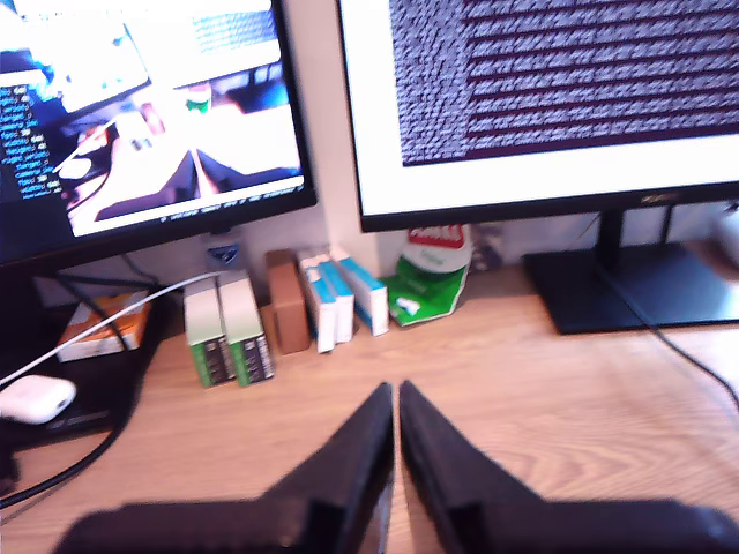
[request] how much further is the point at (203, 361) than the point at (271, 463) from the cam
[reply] 81 mm
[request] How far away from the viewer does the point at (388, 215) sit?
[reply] 498 mm
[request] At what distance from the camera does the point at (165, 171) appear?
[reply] 474 mm
